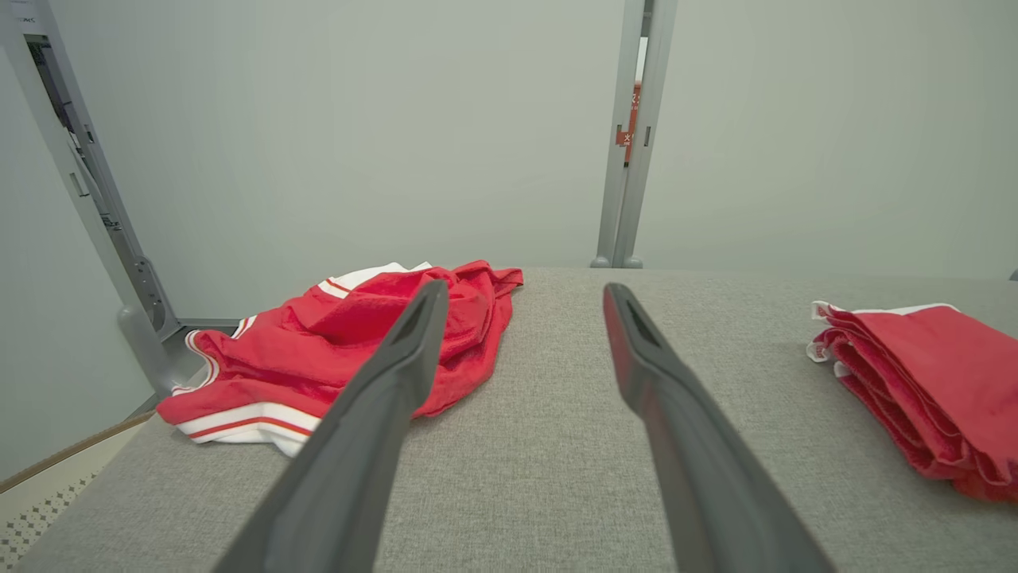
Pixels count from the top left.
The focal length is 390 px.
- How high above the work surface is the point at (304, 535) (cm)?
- It's 16.1 cm up.
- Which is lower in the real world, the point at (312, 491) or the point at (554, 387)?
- The point at (554, 387) is lower.
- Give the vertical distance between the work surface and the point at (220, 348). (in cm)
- It's 2.1 cm up.
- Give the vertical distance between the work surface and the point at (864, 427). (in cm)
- It's 0.0 cm up.
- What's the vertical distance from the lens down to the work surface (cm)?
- It's 21.8 cm up.
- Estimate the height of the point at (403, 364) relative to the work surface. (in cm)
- It's 16.3 cm up.
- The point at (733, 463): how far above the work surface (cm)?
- It's 16.4 cm up.
